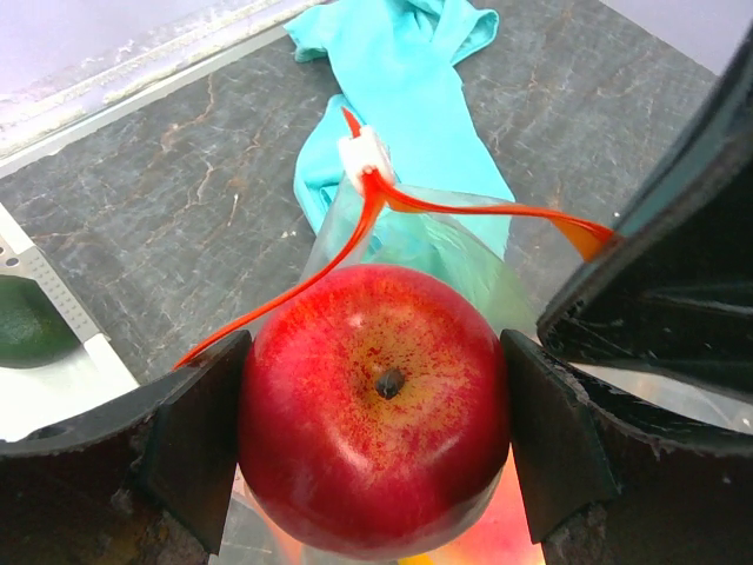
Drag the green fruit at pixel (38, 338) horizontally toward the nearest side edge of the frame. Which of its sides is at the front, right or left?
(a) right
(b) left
(b)
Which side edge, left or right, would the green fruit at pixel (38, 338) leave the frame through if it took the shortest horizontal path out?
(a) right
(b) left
(b)
